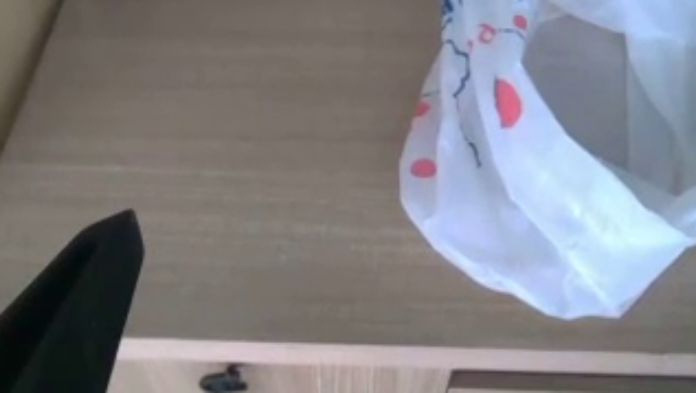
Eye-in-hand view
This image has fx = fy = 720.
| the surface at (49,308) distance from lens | 98 millimetres |
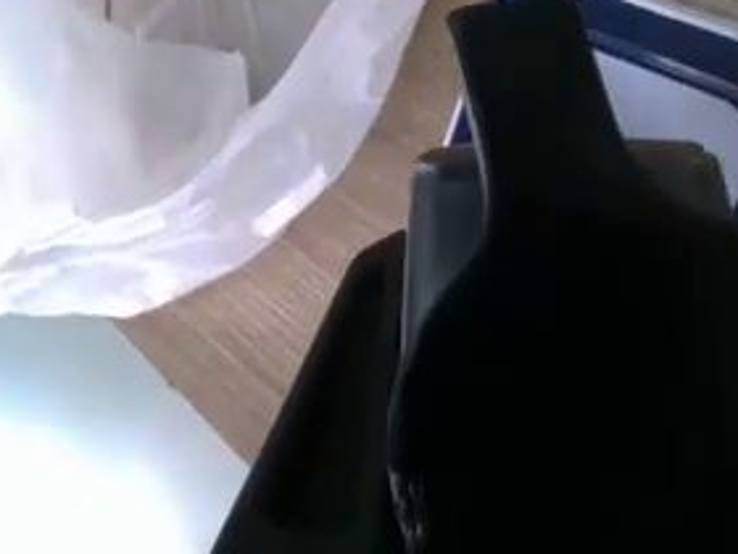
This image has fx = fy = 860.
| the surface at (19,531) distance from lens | 1622 millimetres |
